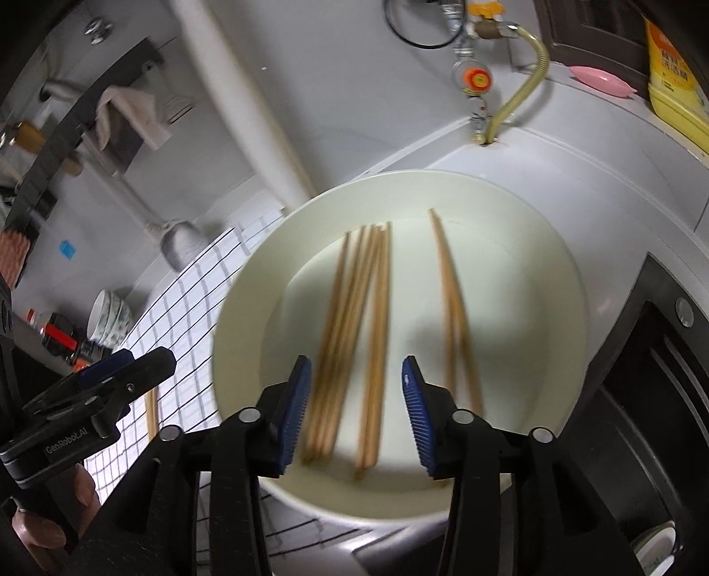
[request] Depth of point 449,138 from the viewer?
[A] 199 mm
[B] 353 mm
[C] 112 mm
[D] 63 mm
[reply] B
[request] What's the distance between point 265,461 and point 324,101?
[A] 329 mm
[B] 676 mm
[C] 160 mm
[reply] A
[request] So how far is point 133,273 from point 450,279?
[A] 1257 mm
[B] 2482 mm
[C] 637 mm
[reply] C
